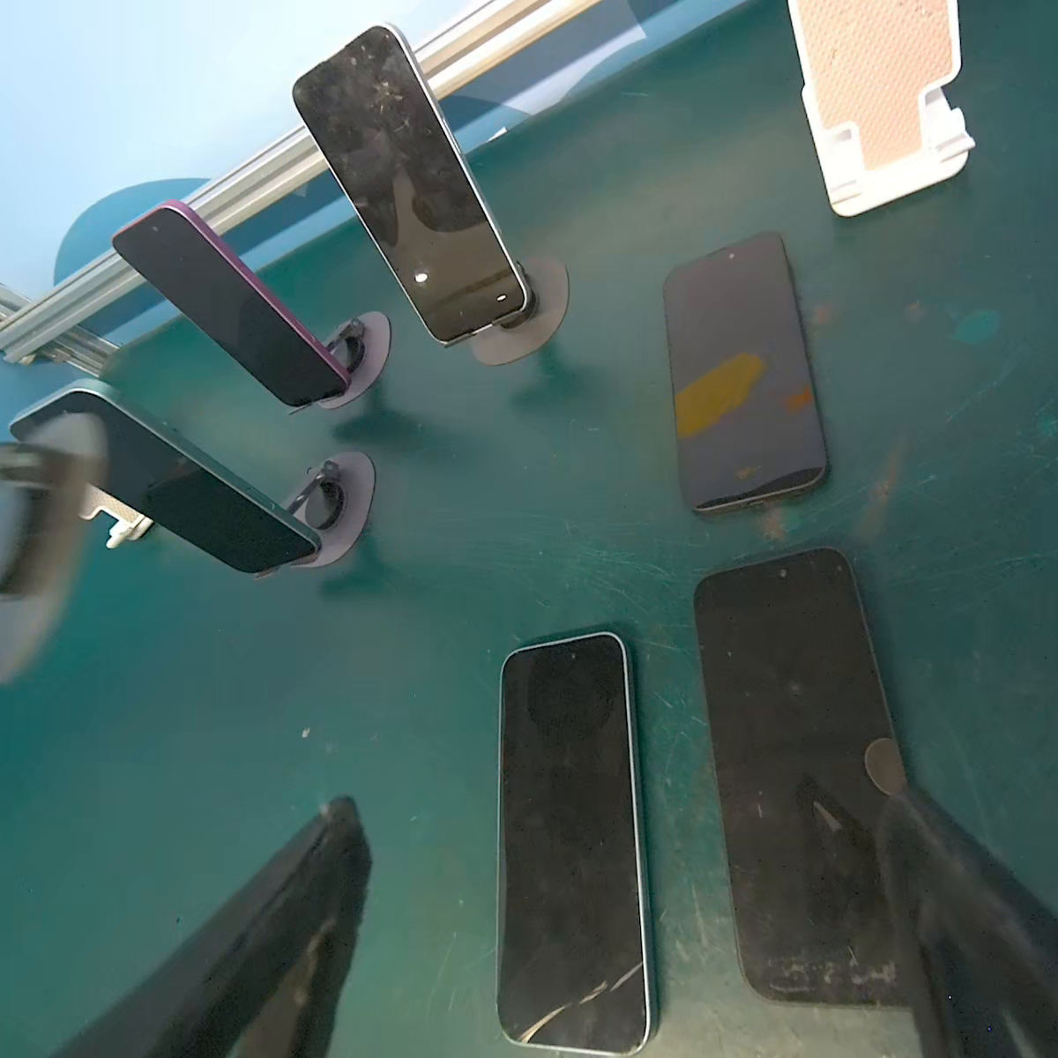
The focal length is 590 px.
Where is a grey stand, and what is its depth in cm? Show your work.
Position in the image: (539, 328)
Opposite edges: (493, 365), (562, 263)
Apparent span = sqrt((562 - 493)^2 + (365 - 263)^2) = 123 px
Physical span: about 8.2 cm
Depth = focal length * physical span / apparent span = 590 * 8.2 / 123 = 39.3 cm
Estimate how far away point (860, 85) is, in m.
0.285
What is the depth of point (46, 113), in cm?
51.5
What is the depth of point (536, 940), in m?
0.251
